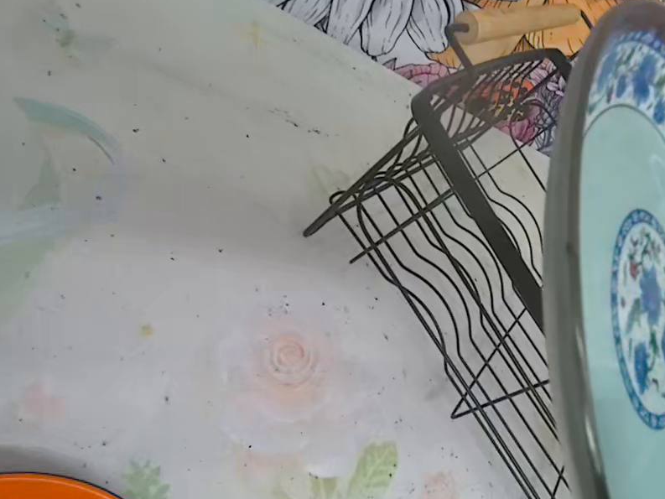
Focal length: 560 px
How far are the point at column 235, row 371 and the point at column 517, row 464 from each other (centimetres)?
The 3D distance between the point at column 235, row 371 and the point at column 517, row 464 comes to 24.4 centimetres.
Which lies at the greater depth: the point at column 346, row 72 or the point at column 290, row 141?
Between the point at column 290, row 141 and the point at column 346, row 72, the one that lies farther from the camera is the point at column 346, row 72.
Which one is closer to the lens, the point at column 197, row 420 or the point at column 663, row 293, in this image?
Comparing how far the point at column 197, row 420 and the point at column 663, row 293 are from the camera, the nearer is the point at column 663, row 293.
